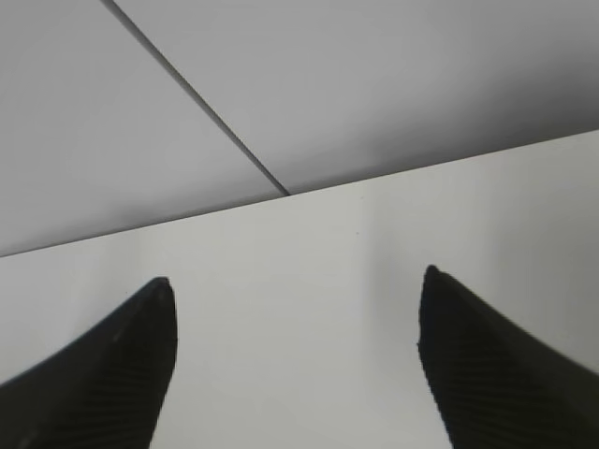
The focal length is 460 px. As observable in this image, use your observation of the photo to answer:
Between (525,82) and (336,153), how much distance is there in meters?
0.120

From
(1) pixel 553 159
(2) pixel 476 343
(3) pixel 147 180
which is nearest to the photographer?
(2) pixel 476 343

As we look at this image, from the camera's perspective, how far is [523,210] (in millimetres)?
244

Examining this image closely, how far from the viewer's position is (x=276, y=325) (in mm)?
278

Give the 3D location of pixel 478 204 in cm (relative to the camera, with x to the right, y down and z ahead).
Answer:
(9.8, -0.2, 25.6)

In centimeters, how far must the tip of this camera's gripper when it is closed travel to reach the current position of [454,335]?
4.1

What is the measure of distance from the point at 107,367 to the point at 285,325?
0.656 feet

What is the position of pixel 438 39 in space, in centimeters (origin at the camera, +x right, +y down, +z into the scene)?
(7.1, -8.7, 23.9)

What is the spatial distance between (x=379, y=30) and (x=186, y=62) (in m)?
0.103

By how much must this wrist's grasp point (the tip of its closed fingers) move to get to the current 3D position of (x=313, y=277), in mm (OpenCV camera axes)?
(8, 18, 161)

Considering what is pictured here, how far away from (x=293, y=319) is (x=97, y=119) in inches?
6.78

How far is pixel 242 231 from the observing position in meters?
0.324

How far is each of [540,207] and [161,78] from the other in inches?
8.47

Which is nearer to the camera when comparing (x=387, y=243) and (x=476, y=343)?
(x=476, y=343)

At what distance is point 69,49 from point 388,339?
0.225m

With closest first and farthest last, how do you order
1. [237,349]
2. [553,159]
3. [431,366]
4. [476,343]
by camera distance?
[476,343]
[431,366]
[553,159]
[237,349]

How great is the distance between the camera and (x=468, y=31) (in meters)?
0.235

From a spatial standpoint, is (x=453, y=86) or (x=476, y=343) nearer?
(x=476, y=343)

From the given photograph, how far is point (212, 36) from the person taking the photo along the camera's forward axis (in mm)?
235

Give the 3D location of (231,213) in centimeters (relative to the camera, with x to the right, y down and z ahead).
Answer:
(-5.1, 0.5, 33.6)

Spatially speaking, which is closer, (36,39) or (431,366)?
(431,366)

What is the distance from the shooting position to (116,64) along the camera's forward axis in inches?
9.77

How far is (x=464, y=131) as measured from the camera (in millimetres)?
294

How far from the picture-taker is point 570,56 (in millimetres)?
250

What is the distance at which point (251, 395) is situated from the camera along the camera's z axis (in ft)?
0.869

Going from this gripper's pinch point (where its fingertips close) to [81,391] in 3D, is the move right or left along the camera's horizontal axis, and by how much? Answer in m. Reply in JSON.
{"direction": "left", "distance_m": 0.033}

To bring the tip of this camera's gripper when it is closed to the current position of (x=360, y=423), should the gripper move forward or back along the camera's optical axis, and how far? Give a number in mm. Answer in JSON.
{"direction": "forward", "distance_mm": 110}
